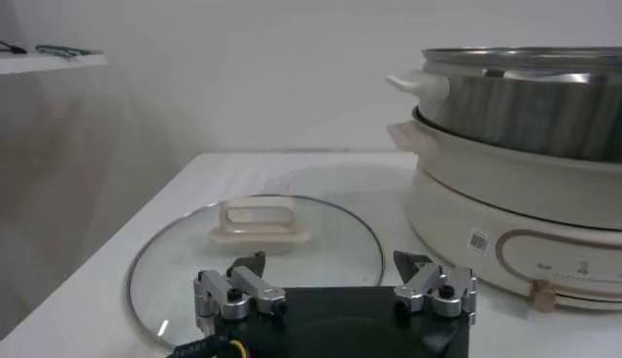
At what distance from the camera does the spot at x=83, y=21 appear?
62 centimetres or so.

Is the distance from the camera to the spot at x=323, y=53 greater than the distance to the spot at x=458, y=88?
yes

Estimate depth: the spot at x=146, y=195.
The depth is 77 centimetres.

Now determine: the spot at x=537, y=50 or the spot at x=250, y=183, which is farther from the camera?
It would be the spot at x=250, y=183.

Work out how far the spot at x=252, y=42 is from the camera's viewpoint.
That's 63 centimetres.

